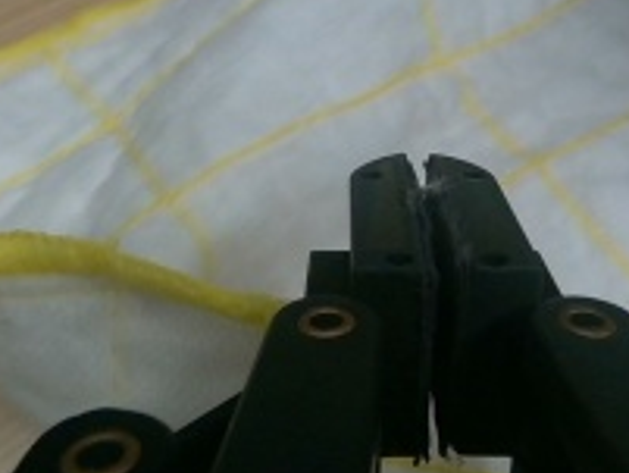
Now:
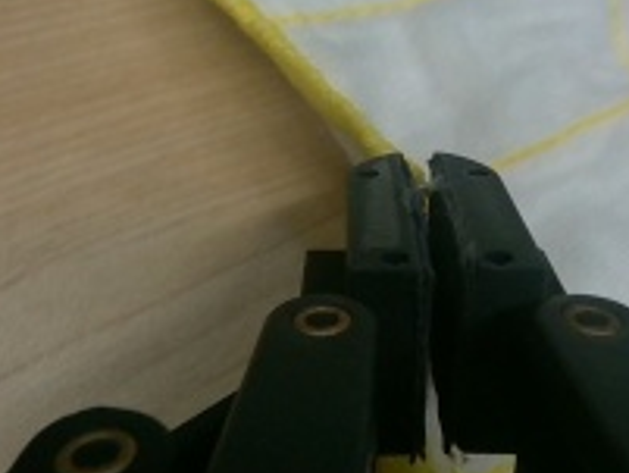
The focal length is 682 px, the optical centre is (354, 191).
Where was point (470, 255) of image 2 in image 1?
on the gripper
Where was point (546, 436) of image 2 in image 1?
on the gripper
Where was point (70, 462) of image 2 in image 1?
on the gripper
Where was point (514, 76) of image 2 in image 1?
hidden
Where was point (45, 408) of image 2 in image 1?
out of view
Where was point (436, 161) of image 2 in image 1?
on the gripper
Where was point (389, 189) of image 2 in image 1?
on the gripper
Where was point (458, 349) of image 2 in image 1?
on the gripper
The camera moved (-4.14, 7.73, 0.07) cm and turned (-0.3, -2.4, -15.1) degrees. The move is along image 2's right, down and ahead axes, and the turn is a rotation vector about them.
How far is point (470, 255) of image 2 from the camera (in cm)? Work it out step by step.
In image 1: it moves with the camera, so can't triangulate
Depth ≈ 7.8 cm
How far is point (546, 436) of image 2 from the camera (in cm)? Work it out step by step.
In image 1: it moves with the camera, so can't triangulate
Depth ≈ 6.9 cm
